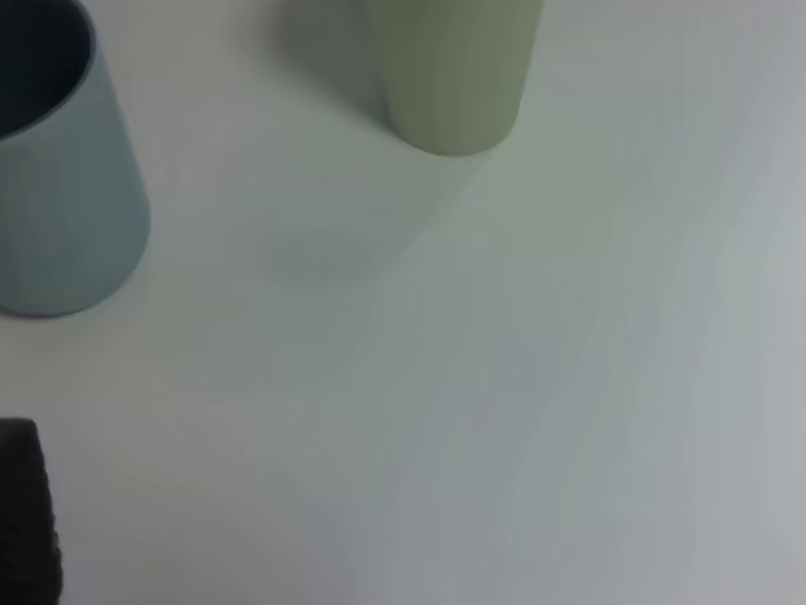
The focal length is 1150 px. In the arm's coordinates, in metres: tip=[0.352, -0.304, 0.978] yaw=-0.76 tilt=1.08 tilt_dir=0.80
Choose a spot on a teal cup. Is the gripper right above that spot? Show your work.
Teal cup: pixel (10, 146)
Going straight down, the gripper lands: below the picture
Offset right in the picture ≈ -0.130 m
Offset up in the picture ≈ 0.167 m
Picture right, in the arm's axes = (cos(yaw), sin(yaw)) = (cos(-0.76), sin(-0.76)) = (0.725, -0.689)
Picture up, in the arm's axes = (-sin(yaw), cos(yaw)) = (0.689, 0.725)
Move = offset right × picture right + offset up × picture up = -0.130 × (0.725, -0.689) + 0.167 × (0.689, 0.725) = (0.021, 0.211) m
Goal = tip + move = (0.352, -0.304) + (0.021, 0.211) = (0.373, -0.093) m
Distance to move = √(0.021² + 0.211²) = 0.212 m
Lined up (within 0.02 m)? 0.212 ≥ 0.02, so no
